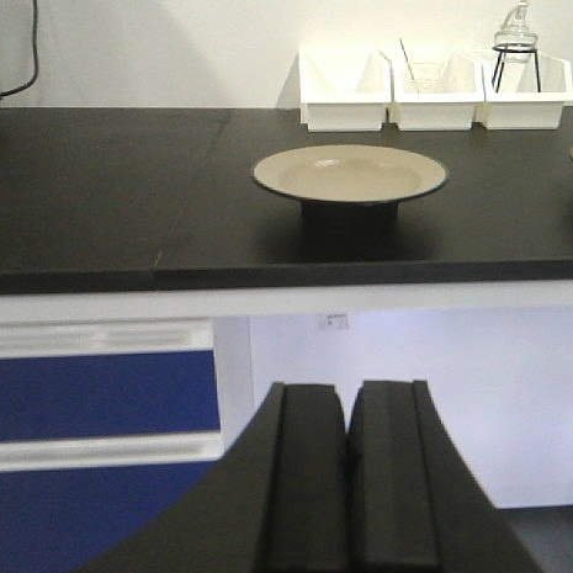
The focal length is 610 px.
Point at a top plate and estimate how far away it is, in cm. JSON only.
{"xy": [349, 173], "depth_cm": 74.7}
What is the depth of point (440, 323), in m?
1.07
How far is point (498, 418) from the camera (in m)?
1.17
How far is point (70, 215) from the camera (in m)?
0.70
